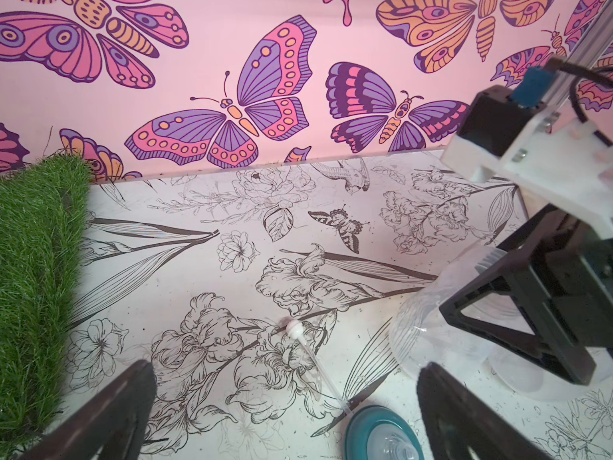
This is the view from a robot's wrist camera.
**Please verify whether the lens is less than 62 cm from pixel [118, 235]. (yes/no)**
yes

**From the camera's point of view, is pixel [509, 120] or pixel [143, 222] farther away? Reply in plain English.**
Looks like pixel [143, 222].

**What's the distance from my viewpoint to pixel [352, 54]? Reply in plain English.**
About 44.3 cm from the camera.

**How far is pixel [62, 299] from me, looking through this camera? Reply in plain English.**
Close to 25.0 cm.

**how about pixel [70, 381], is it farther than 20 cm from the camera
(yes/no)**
yes

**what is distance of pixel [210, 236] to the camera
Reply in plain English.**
It's about 36.5 cm away.

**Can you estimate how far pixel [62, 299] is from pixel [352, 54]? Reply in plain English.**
Close to 49.9 cm.

